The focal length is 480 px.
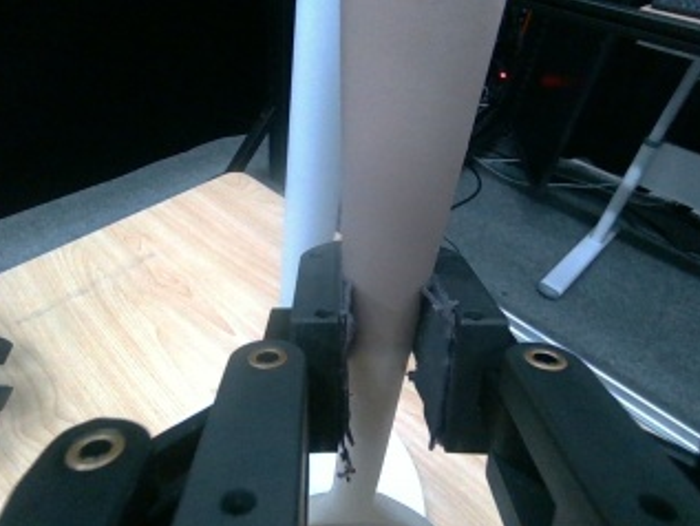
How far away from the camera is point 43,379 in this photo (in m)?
0.409

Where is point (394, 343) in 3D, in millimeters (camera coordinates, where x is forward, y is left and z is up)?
(92, -8, -15)

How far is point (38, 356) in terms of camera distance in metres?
0.424

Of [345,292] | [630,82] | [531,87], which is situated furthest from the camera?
[531,87]

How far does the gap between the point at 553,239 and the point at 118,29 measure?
1.454 m

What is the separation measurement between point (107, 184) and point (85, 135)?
22.9cm

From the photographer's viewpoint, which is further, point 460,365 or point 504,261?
point 504,261

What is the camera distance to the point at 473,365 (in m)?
0.078

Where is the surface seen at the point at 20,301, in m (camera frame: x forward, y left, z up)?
(0.468, 0.332, -0.039)

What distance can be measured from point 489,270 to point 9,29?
1.394 m

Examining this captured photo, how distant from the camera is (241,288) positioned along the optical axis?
51.6cm

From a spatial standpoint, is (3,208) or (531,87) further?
(531,87)

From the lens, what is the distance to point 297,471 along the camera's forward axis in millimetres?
51

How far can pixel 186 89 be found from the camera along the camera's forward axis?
1466mm

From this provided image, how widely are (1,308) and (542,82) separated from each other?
1790mm

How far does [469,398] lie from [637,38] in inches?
39.89

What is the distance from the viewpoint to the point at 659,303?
1452 millimetres

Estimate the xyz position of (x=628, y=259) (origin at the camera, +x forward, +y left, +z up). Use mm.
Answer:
(1592, -904, 11)

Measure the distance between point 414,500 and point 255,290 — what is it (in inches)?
10.35

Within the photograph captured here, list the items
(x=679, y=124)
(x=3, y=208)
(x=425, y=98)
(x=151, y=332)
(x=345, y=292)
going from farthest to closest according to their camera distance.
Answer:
(x=679, y=124)
(x=3, y=208)
(x=151, y=332)
(x=345, y=292)
(x=425, y=98)

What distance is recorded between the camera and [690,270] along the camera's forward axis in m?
1.586

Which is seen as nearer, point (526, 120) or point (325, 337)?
point (325, 337)

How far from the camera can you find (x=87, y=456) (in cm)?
5.5
